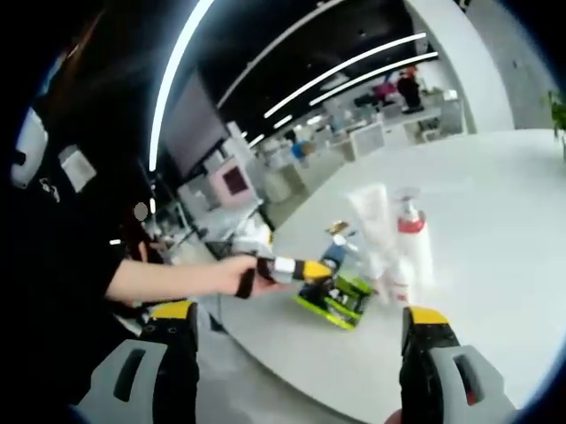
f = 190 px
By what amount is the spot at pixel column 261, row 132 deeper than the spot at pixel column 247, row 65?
Approximately 170.2 cm
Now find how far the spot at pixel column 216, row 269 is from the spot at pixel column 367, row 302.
Approximately 27.4 cm
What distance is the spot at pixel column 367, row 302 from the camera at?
Approximately 28.6 cm
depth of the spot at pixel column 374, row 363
Approximately 18.5 cm
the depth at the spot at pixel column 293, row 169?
Approximately 331.3 cm
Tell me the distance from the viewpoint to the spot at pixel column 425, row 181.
Approximately 49.7 cm
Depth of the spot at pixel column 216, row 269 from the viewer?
Approximately 31.0 cm
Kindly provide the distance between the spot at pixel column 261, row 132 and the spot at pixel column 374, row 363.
Approximately 457.7 cm
